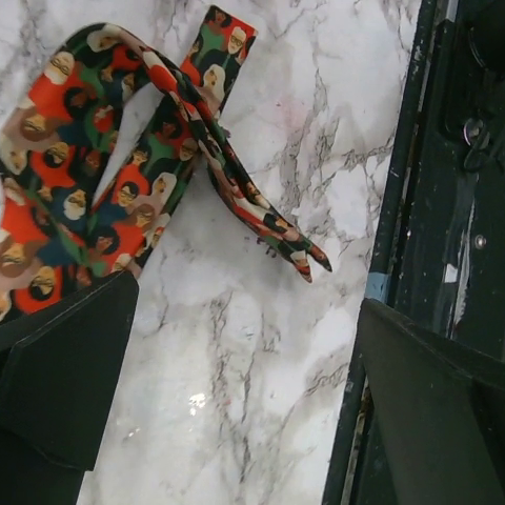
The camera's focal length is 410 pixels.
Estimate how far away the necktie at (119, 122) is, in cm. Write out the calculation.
True size ~ 13.4 cm
Edges: (104, 25), (143, 266)
Size in the image = sqrt((143 - 104)**2 + (266 - 25)**2) = 244 px
Distance from the camera = focal length * true size / size in the image = 410 * 13.4 / 244 = 22.5 cm
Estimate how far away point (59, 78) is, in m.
0.208
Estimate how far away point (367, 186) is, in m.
0.331
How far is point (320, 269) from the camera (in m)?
0.312
